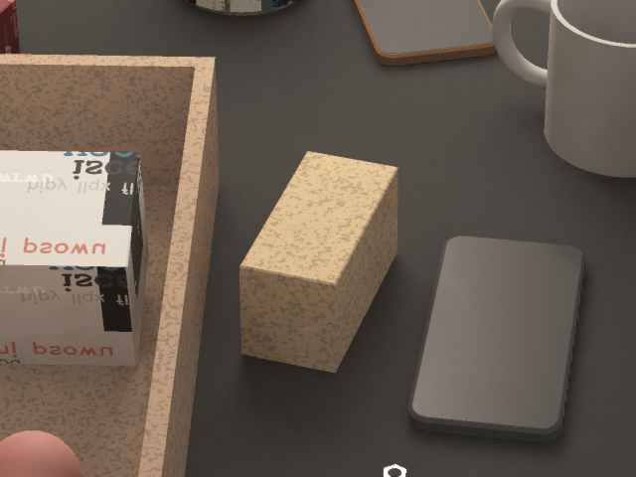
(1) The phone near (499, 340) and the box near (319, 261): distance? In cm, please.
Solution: 9 cm
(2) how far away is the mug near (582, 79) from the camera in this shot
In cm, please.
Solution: 135 cm
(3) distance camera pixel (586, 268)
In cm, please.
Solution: 131 cm
